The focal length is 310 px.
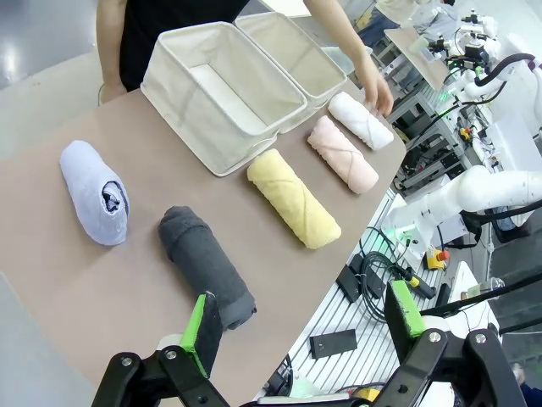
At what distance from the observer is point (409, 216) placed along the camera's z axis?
100.0 centimetres

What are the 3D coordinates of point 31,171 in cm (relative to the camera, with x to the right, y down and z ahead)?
(-40.3, -5.9, 40.7)

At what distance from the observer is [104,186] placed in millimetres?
299

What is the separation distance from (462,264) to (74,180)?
137.6 cm

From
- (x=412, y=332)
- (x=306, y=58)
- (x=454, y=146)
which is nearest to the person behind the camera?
(x=412, y=332)

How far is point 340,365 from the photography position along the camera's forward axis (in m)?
0.73

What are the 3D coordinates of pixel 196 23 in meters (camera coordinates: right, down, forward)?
(-0.189, -0.469, 0.675)

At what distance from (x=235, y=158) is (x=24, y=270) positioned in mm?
416

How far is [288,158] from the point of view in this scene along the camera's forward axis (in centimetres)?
72.4

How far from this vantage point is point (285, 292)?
0.58 meters

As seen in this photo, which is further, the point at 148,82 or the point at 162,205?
the point at 148,82

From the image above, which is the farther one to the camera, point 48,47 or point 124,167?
point 48,47

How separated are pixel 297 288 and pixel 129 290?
0.32 metres

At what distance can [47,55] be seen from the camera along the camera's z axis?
4.450ft

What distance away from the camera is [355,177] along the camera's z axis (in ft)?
2.47

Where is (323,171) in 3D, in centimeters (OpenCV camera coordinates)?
(13.7, -8.8, 77.0)

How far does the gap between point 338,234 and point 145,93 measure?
19.47 inches

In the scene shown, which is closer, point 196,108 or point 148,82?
point 196,108

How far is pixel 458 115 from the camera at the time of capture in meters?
2.12

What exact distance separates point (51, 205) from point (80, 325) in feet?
0.64

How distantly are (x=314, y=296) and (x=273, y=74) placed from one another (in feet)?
1.58

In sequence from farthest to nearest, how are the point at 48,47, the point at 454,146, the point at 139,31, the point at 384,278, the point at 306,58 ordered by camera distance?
the point at 454,146 > the point at 48,47 > the point at 384,278 > the point at 306,58 > the point at 139,31

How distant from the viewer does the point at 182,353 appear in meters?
0.10
